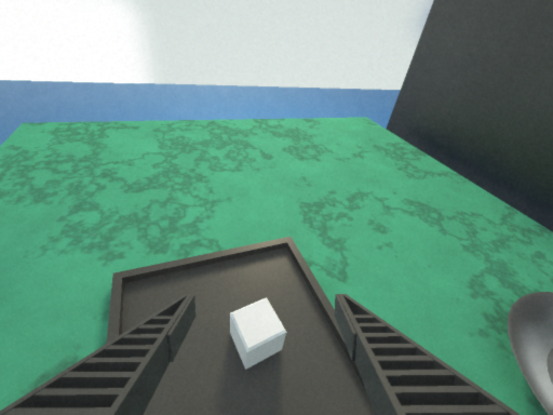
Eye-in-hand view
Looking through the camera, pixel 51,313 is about 19.3 cm away.
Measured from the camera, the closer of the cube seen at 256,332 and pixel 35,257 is the cube seen at 256,332.
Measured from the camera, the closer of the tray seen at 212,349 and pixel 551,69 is the tray seen at 212,349.
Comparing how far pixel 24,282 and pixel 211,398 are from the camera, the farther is pixel 24,282.
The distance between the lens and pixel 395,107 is 66.6 cm.
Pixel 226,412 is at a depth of 15.6 cm.
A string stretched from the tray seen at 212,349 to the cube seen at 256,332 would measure 4.0 cm.
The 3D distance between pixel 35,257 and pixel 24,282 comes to 2.7 cm.
